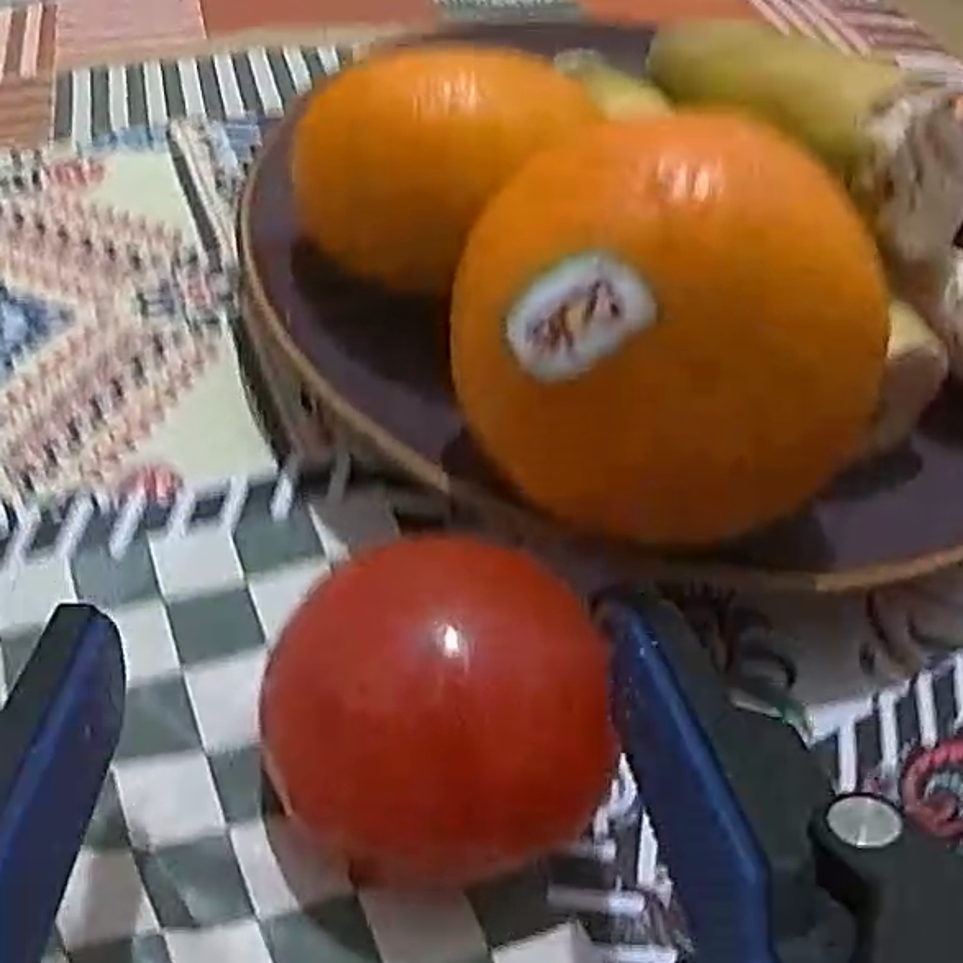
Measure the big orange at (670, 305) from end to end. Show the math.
Actual size ≈ 6.1 cm
Edge pixels: (670, 115), (670, 545)
Size in pixels = 545 - 115 = 430 px
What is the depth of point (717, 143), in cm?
13.0
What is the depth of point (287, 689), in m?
0.122
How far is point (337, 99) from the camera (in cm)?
18.0
